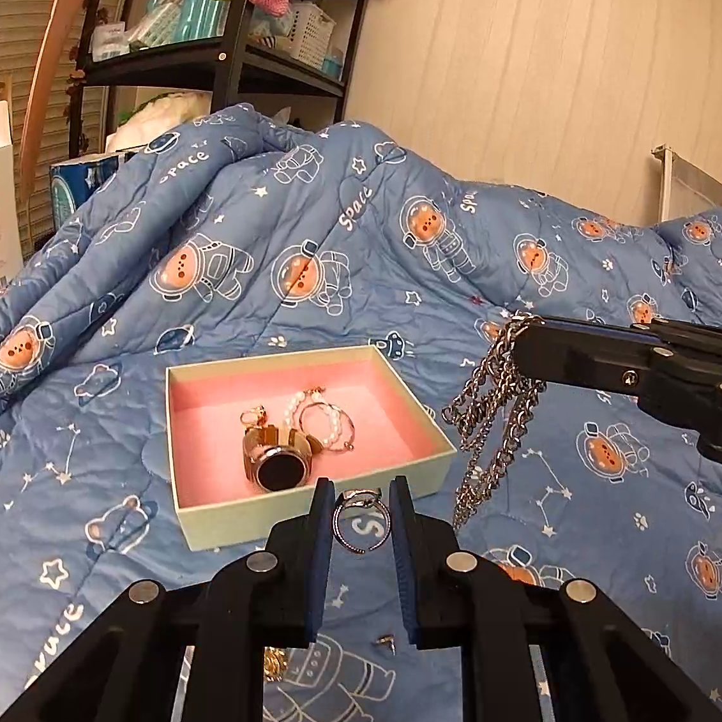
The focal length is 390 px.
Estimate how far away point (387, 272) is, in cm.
51.8
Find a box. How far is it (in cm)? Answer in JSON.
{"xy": [398, 440], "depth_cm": 35.6}
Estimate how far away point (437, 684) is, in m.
0.183
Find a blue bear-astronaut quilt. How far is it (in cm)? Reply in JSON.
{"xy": [62, 431], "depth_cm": 26.5}
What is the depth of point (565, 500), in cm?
32.7
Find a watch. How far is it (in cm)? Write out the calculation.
Position in the image: (278, 457)
Endpoints: (243, 452), (311, 466)
Size in the image = sqrt((311 - 243)**2 + (466 - 452)**2) = 69 px
Physical size ~ 5.0 cm
Distance = focal length * physical size / size in the image = 390 * 5.0 / 69 = 28.3 cm
